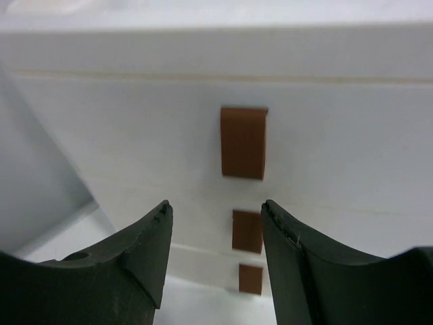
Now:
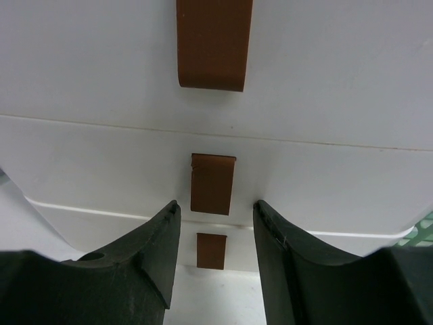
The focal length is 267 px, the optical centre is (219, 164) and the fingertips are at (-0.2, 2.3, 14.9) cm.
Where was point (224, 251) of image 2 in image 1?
[262, 280]
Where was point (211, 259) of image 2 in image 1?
[251, 284]
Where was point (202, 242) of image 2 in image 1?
[243, 272]
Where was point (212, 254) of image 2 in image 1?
[251, 279]
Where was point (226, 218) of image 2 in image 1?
[259, 255]
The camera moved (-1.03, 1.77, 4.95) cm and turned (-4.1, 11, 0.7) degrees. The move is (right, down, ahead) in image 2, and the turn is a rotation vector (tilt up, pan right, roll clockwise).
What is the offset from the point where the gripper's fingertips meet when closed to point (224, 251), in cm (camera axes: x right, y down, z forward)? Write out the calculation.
Same point in image 1: (262, 280)
Lens distortion: small
Without the rotation = (262, 280) rotated by (4.1, -11, -0.7) degrees = (211, 256)
Parallax in x = 211 - 224 = -13 px
Pixels from centre = 211 - 219 = -8 px
Depth = (focal length * move right - pixels from centre * move ahead) / parallax = (267 * (-1.03) - (-8) * 4.95) / (-13) = (-275.01 - (-39.6)) / (-13) = -235.41 / (-13) = 18.1 cm
Right of the camera = (x - centre x) * depth / focal length = (224 - 219) * 18.1 / 267 = 0.3 cm
Down from the camera = (y - centre y) * depth / focal length = (251 - 164) * 18.1 / 267 = 5.9 cm
From the fingertips = (right, down, depth) - fingertips = (0.3, 5.9, 18.1) - (-0.2, 2.3, 14.9) = (0.5, 3.6, 3.2) cm
If I closed now, would that point be between the fingertips? no
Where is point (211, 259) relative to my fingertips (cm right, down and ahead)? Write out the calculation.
Same point in image 1: (251, 284)
Lens distortion: small
Without the rotation = (251, 284) rotated by (4.1, -11, -0.7) degrees = (201, 261)
Parallax in x = 201 - 211 = -10 px
Pixels from centre = 201 - 219 = -18 px
Depth = (focal length * move right - pixels from centre * move ahead) / parallax = (267 * (-1.03) - (-18) * 4.95) / (-10) = (-275.01 - (-89.1)) / (-10) = -185.91 / (-10) = 18.6 cm
Right of the camera = (x - centre x) * depth / focal length = (211 - 219) * 18.6 / 267 = -0.6 cm
Down from the camera = (y - centre y) * depth / focal length = (259 - 164) * 18.6 / 267 = 6.6 cm
From the fingertips = (right, down, depth) - fingertips = (-0.6, 6.6, 18.6) - (-0.2, 2.3, 14.9) = (-0.4, 4.3, 3.7) cm
If I closed now, would that point be between the fingertips? no
